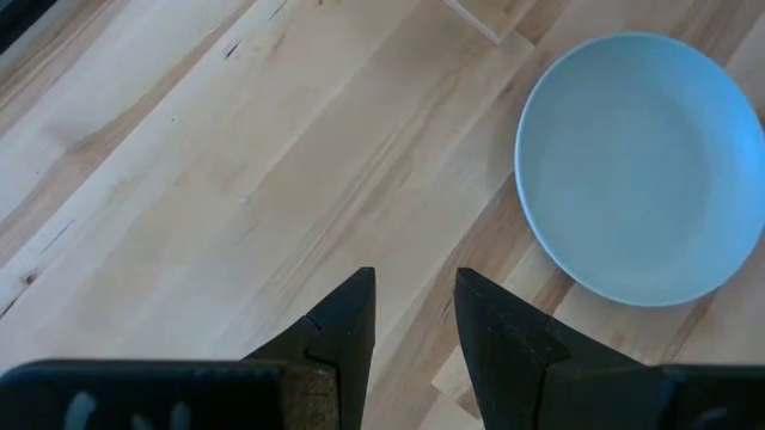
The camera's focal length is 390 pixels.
- Measure the sideways offset of the off-white plate located at (641, 145) from the jaws. In cm, please. Digits only. Positive means right.
= +19.0
- remaining end effector advance to the off-white plate located at (641, 145)? In cm, please. Digits only.
= 20.7
- wrist view, how much up or down to line the jaws with the off-white plate located at (641, 145)? In cm, please. Digits only. Count up as positive.
= +0.7
